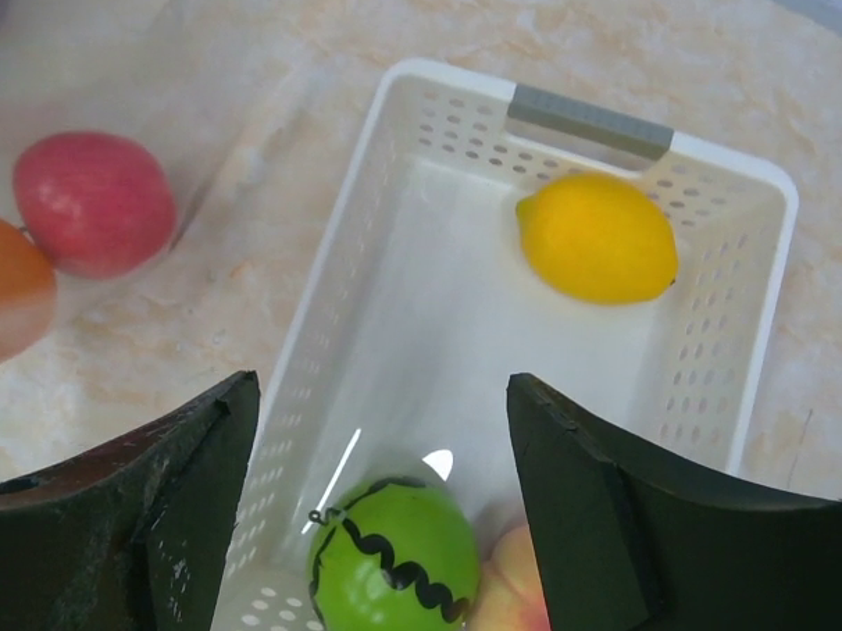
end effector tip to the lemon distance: 171 mm
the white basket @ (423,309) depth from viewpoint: 334 mm
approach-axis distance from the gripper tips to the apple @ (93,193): 136 mm
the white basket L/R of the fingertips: right
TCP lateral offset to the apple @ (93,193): left: 147 mm
